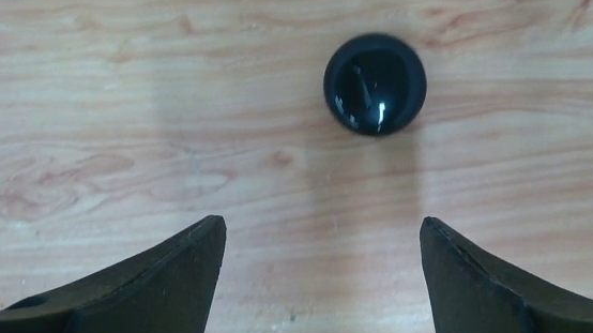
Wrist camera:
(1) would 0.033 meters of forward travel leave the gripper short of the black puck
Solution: Yes
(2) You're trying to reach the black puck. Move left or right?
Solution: Right
